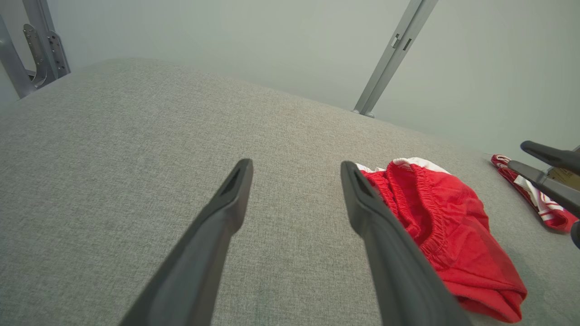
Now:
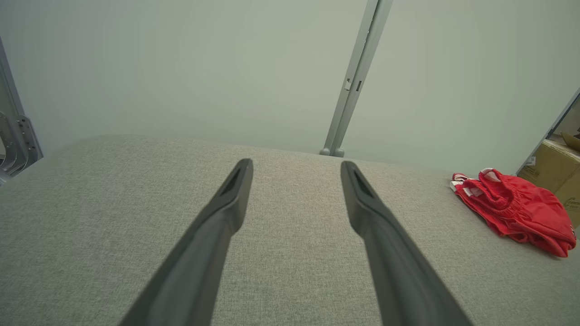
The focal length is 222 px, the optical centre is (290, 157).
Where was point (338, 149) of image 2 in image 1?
[368, 113]
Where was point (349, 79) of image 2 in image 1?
[398, 35]
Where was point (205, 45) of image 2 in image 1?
out of view
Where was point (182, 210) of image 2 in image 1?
[217, 141]
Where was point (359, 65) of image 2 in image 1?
[414, 20]
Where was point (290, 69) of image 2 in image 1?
[336, 13]
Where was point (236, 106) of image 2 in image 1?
[271, 48]
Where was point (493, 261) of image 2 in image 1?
[524, 245]
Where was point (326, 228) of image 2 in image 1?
hidden
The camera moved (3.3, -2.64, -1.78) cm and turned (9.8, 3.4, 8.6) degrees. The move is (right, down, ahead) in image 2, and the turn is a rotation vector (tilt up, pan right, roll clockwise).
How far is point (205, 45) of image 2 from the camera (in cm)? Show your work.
Same point in image 1: out of view, so can't triangulate
Estimated depth ≈ 53.0 cm
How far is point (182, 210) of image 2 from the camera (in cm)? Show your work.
Same point in image 1: (217, 141)
Lens distortion: small
With the camera's turn undone = (217, 141) rotated by (-9.8, -3.4, -8.6) degrees = (203, 191)
Shift in x = 203 − 182 = 21 px
Pixels from centre = 203 − 290 = -87 px
Depth = (focal length × move right − pixels from centre × move ahead) ÷ shift = (222 × 3.3 − (-87) × (-1.78)) ÷ 21 = (732.6 − 154.86) ÷ 21 = 577.74 ÷ 21 = 27.5 cm
